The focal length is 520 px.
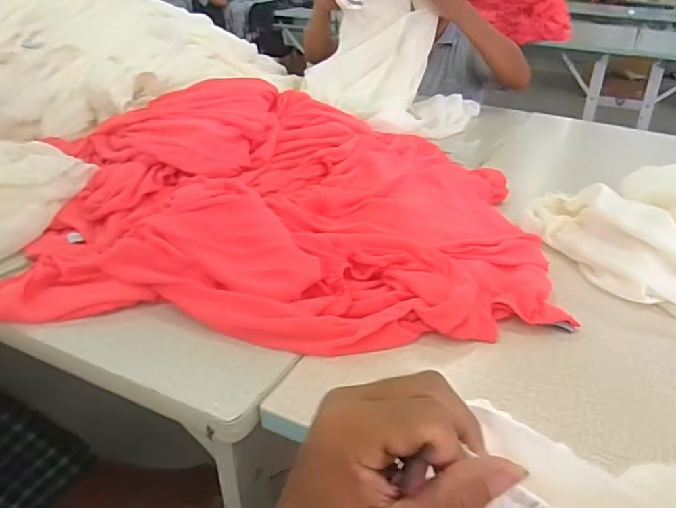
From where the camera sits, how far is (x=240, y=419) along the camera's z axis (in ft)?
1.562

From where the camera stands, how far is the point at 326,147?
2.647 feet

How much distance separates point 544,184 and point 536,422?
89.5 cm

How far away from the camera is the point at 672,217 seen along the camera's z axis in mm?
637

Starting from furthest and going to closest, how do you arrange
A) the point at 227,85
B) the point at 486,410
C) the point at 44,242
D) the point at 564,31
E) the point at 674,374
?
the point at 564,31
the point at 227,85
the point at 44,242
the point at 674,374
the point at 486,410

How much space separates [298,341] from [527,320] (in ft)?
0.827

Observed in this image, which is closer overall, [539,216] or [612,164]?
[539,216]

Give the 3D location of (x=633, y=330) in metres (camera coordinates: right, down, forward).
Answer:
(0.348, 0.090, 0.572)

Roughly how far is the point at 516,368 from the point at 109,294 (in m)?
0.450

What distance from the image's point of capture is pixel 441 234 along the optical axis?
689 millimetres

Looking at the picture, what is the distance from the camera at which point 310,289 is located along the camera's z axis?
0.583 m

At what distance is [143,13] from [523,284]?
1.050 m

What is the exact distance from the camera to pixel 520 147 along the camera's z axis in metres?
1.210

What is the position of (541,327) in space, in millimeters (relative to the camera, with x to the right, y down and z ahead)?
(228, 83, 558)

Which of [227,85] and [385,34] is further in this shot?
[385,34]

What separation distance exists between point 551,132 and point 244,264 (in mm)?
854

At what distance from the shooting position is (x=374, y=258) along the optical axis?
25.10 inches

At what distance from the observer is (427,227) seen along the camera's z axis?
69.4cm

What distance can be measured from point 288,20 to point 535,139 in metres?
1.910

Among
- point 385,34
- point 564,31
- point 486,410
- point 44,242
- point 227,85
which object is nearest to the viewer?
point 486,410

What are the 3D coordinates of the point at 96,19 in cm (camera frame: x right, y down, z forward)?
(-49.4, -48.9, 115.7)

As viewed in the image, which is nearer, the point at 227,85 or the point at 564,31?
the point at 227,85

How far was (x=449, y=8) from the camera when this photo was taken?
1172mm
